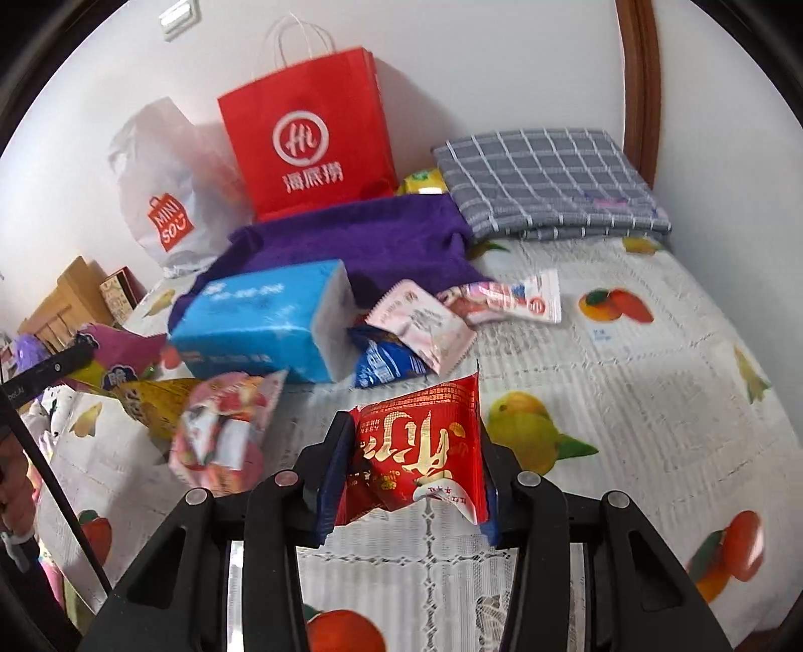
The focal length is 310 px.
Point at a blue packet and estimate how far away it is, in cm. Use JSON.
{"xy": [386, 360], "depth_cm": 21.5}
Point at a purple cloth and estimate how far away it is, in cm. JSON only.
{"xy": [389, 240], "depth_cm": 37.5}
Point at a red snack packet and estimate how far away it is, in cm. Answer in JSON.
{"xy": [416, 449], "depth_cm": 9.0}
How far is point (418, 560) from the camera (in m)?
0.13
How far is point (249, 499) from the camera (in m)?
0.07
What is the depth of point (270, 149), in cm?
35.6
